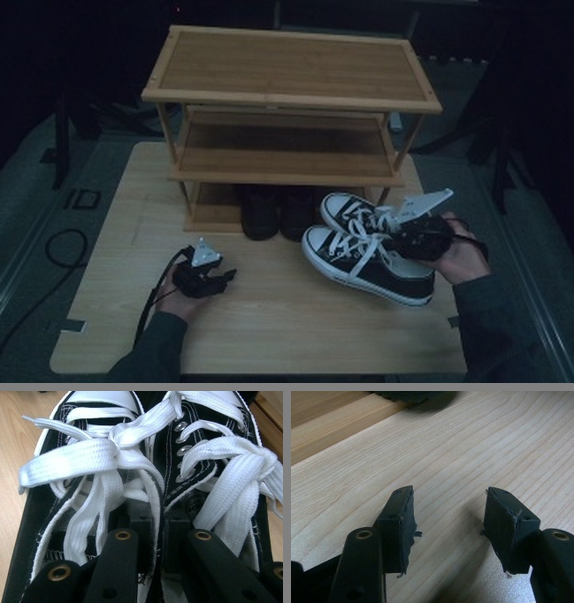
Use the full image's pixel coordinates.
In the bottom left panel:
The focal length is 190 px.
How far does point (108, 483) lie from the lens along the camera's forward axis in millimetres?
84

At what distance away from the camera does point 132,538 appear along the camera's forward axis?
0.072 metres

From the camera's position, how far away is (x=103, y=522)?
3.61 inches

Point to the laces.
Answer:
(91, 457)

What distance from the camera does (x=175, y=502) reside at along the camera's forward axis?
9.5 cm

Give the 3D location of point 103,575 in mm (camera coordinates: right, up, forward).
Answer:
(-11, -22, 54)

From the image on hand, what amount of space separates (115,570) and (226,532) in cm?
5.5

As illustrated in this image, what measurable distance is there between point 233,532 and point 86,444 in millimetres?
73

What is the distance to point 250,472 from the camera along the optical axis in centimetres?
8.3

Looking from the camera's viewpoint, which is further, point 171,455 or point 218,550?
point 171,455

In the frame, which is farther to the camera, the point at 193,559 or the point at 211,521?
the point at 211,521

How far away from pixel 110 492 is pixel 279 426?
38.9 cm

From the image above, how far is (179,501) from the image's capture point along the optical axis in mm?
97

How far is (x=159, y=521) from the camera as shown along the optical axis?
0.292 ft

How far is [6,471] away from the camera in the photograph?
260 millimetres

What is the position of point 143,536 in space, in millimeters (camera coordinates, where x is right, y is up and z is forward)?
(1, -17, 81)

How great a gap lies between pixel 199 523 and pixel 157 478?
2.9cm

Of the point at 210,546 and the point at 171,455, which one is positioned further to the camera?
the point at 171,455
